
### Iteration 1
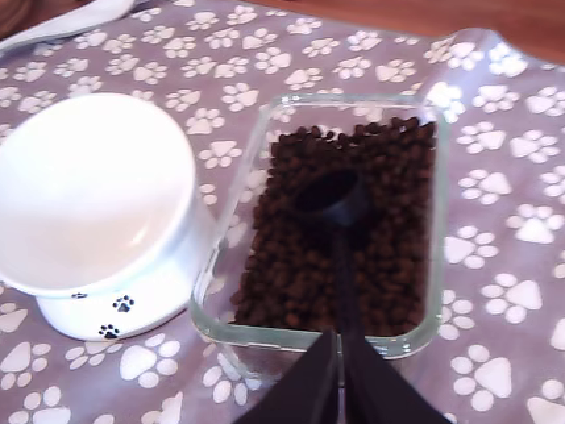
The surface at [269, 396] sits 9.9 centimeters from the camera.

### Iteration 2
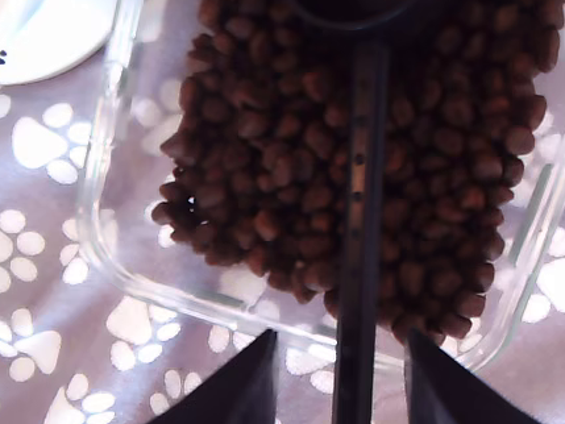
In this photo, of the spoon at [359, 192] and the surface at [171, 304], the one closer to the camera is the spoon at [359, 192].
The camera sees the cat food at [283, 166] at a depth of 16.5 centimeters.
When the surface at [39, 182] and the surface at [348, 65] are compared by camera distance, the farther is the surface at [39, 182].
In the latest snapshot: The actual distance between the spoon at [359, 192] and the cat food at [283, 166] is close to 2.7 centimeters.

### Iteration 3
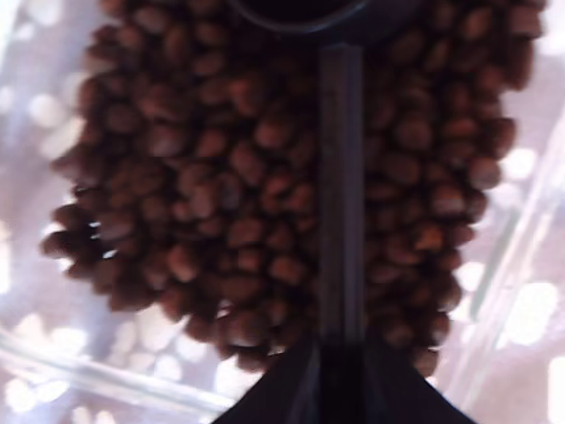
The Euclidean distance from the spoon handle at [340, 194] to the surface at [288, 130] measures 2.3 centimeters.
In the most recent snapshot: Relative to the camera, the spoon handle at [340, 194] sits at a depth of 12.1 centimeters.
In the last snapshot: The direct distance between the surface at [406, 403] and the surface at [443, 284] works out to 4.6 centimeters.

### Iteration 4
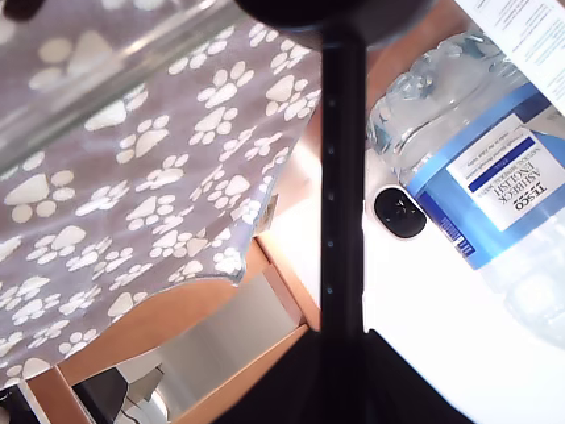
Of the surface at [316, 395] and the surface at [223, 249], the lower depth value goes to the surface at [316, 395].
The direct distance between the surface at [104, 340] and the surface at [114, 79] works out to 41.0 centimeters.
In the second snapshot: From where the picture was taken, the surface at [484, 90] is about 15.8 centimeters away.

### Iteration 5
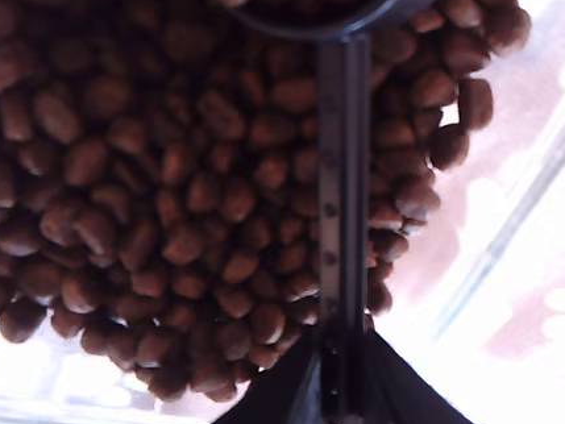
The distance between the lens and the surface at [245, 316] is 13.2 centimeters.
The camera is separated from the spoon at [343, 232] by 10.7 centimeters.
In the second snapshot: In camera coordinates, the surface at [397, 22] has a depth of 14.3 centimeters.
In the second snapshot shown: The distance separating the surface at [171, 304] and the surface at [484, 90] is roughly 13.5 centimeters.

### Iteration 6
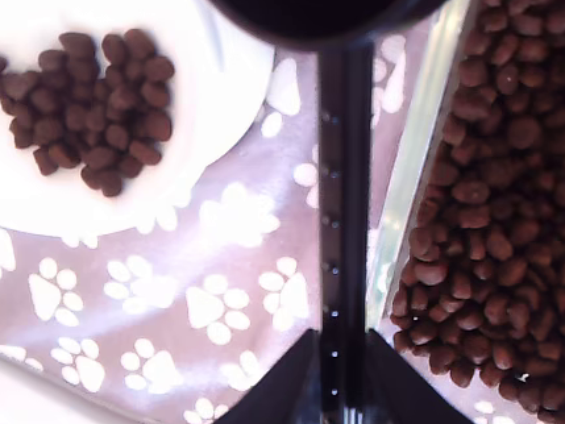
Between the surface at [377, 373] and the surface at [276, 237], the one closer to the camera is the surface at [377, 373].
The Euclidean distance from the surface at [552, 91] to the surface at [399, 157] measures 5.8 centimeters.
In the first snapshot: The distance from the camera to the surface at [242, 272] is 32.8 centimeters.
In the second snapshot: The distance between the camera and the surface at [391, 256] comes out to 16.2 centimeters.
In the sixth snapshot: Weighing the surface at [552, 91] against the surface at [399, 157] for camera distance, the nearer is the surface at [552, 91].
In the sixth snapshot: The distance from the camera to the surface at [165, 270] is 27.0 centimeters.
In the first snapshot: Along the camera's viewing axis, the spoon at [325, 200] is 34.5 centimeters out.
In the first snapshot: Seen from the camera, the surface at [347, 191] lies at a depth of 34.1 centimeters.
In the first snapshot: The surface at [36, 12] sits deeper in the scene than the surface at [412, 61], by 22.0 centimeters.
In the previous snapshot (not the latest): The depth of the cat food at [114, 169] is 11.5 centimeters.
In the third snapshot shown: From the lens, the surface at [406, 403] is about 9.4 centimeters away.
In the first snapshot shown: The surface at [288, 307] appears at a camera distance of 30.3 centimeters.
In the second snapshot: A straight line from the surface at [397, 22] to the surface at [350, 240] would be 5.4 centimeters long.
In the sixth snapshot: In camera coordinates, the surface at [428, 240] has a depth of 18.0 centimeters.
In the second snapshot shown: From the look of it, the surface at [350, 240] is 14.6 centimeters from the camera.
